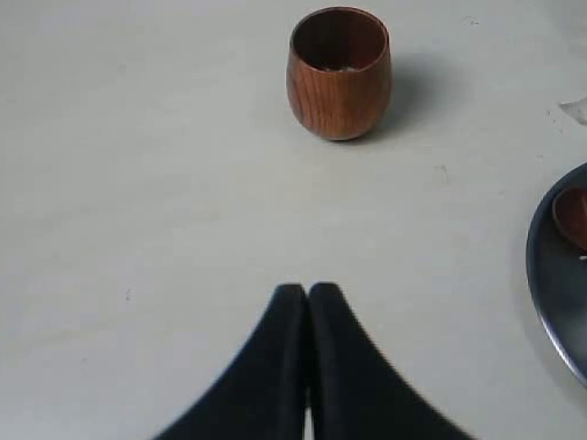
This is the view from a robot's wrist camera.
**Question:** Find the depth of pixel column 184, row 254.
**Answer:** 38.3 centimetres

**Question:** At what distance from the camera does pixel column 101, row 407 appear?
**Answer:** 33.7 centimetres

**Question:** Is pixel column 412, row 234 less than 20 centimetres out from the lens? True or false?
**Answer:** false

**Question:** what is distance of pixel column 574, row 247 to the camera
**Answer:** 36.1 centimetres

**Question:** Say how much deeper pixel column 347, row 67 sits than pixel column 560, row 299.
**Answer:** 7.9 centimetres

